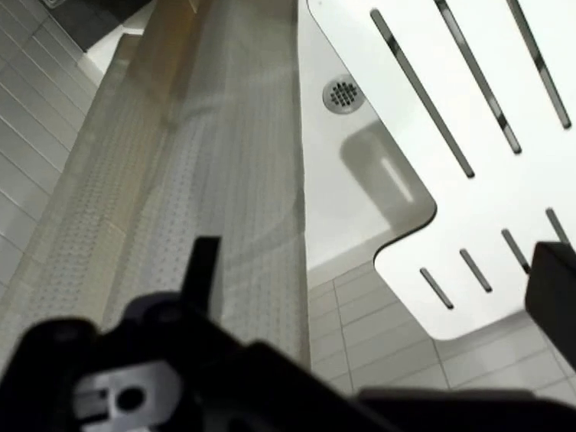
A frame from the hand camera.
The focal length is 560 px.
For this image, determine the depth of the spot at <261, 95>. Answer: 23.0 inches or so.
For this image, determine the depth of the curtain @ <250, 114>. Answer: 21.5 inches or so.
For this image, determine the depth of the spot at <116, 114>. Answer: 31.0 inches or so.
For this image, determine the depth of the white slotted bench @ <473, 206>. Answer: 43.2 inches or so.
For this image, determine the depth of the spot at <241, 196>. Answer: 17.8 inches or so.
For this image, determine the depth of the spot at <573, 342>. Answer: 5.5 inches or so.
